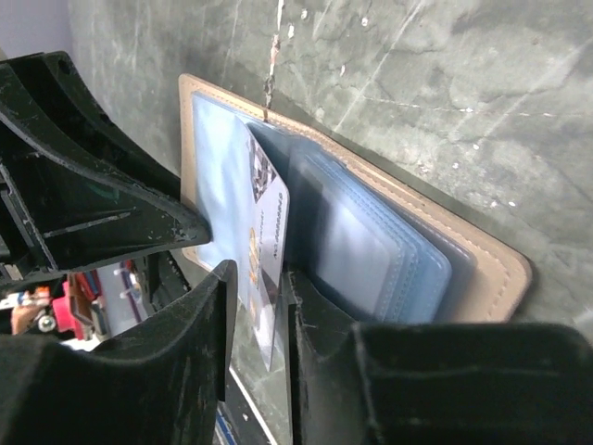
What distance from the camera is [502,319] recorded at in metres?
0.095

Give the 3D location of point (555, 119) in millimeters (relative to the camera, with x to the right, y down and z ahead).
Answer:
(50, -20, 80)

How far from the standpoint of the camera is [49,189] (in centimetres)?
18.9

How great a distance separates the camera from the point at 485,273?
9.7cm

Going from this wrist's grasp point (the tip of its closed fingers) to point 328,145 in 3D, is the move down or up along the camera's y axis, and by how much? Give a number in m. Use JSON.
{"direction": "up", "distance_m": 0.044}

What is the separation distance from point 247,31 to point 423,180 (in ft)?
0.336

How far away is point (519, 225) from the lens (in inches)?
3.54

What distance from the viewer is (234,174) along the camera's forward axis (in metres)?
0.165

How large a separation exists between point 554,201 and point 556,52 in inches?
1.12

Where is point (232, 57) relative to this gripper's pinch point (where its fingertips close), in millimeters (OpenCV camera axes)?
(-15, -91, 29)

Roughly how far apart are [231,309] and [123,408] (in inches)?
3.48

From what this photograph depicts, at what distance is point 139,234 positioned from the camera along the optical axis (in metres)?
0.201

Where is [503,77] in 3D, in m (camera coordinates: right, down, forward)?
(0.043, -0.031, 0.086)

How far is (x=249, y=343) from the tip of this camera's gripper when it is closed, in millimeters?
92

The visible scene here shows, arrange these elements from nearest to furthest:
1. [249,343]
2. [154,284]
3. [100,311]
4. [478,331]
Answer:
[478,331] < [249,343] < [154,284] < [100,311]

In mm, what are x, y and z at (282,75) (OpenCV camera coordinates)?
(-6, -55, 150)

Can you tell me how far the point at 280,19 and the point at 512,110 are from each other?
92mm

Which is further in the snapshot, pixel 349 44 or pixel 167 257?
pixel 167 257

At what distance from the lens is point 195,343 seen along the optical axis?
81 mm

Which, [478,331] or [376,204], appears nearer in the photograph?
[478,331]

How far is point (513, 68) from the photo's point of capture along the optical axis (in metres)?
0.084

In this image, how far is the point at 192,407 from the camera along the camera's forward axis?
0.077 m

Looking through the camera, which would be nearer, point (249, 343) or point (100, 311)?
point (249, 343)

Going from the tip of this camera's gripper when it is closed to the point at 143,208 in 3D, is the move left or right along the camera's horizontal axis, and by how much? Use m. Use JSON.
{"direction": "left", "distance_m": 0.062}

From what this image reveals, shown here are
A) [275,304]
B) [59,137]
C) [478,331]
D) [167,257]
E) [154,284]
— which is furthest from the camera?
[154,284]

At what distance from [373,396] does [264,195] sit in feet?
0.353

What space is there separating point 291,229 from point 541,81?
8.7 centimetres
